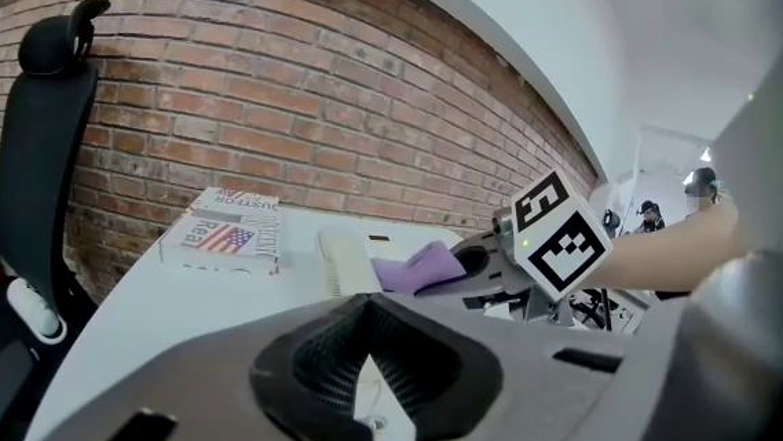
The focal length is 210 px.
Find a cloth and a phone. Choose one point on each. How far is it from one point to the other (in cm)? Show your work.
Cloth: pixel (410, 269), depth ≈ 21.7 cm
Phone: pixel (341, 262), depth ≈ 22.9 cm
Gap in the image plane ≈ 7.6 cm
Depth gap = 22.9 - 21.7 = 1.2 cm
Total distance = sqrt(gap in the image plane^2 + depth gap^2) = sqrt(7.6^2 + 1.2^2) = 7.7 cm
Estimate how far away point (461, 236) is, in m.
0.830
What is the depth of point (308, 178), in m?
0.545
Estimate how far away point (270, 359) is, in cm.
4.8
